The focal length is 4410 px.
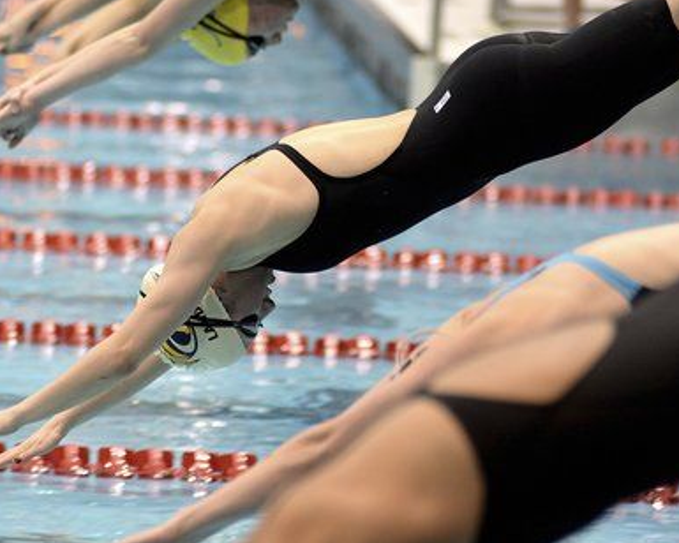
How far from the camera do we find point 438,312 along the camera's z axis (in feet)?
44.3

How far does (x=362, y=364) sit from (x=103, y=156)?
551cm

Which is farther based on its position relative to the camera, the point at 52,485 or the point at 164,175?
the point at 164,175

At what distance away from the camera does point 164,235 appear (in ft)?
50.0

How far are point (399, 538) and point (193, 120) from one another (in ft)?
50.9

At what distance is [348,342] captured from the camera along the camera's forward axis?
41.5 ft

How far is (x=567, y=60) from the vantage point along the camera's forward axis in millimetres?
8585

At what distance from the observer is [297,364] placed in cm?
1240

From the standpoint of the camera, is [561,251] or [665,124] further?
[665,124]

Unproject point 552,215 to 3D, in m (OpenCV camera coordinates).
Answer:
(0.80, -0.21, 16.50)

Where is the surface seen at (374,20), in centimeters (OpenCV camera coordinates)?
(17, -122, 2137)

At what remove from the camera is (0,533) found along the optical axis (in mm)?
9439

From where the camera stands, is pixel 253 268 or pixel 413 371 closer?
pixel 413 371

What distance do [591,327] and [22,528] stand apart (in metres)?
5.33

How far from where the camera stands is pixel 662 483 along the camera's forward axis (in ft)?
13.8

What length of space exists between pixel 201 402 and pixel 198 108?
8.25m

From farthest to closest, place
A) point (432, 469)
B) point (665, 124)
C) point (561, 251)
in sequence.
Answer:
point (665, 124)
point (561, 251)
point (432, 469)

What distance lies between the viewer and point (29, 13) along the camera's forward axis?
10865mm

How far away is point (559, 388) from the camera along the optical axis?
4.10 metres

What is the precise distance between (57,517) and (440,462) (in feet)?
19.4

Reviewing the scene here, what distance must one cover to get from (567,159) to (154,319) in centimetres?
1039

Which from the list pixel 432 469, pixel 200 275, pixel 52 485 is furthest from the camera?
pixel 52 485

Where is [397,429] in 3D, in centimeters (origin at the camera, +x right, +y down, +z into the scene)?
(5, 14, 387)
